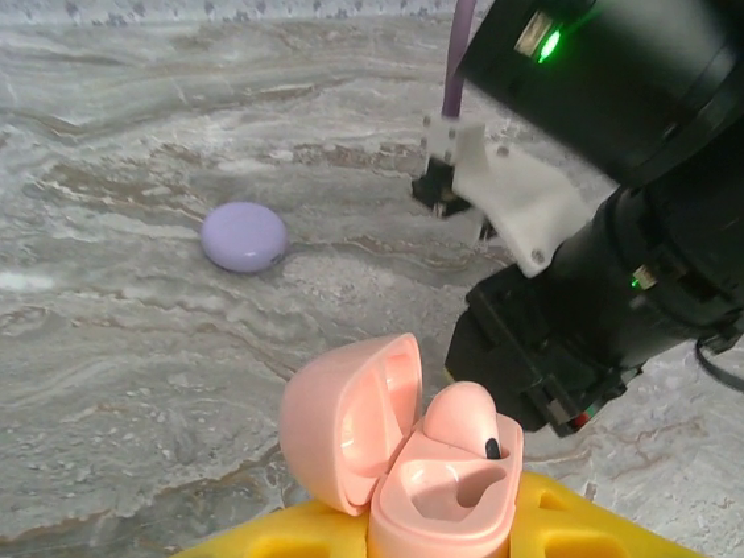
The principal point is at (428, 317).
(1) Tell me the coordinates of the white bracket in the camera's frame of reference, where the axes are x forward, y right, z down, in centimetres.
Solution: (21.3, 4.4, -4.5)
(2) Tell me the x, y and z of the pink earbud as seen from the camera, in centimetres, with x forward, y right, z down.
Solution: (8.7, 0.6, 1.7)
